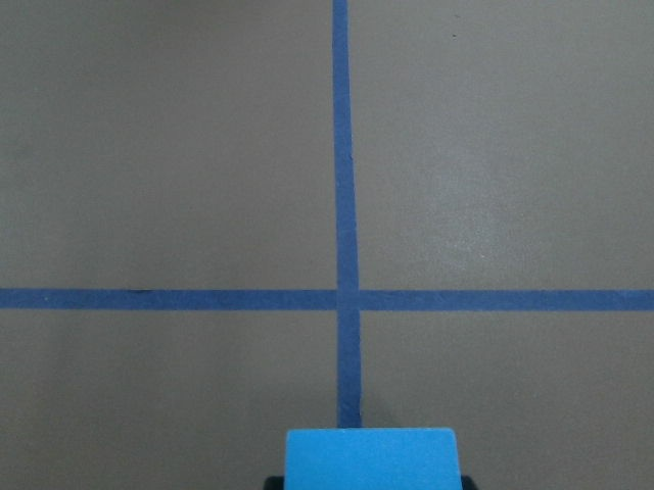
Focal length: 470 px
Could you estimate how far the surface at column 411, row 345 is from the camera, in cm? About 20.2 cm from the camera.
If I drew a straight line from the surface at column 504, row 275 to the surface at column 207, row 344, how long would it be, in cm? Looks like 13.7 cm.
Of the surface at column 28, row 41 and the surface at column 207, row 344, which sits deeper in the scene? The surface at column 28, row 41 sits farther back.
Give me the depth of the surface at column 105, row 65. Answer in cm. Around 29.5 cm.
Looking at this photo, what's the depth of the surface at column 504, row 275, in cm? Maybe 21.8 cm.
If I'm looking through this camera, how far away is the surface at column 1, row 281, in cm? The camera is 22.0 cm from the surface at column 1, row 281.
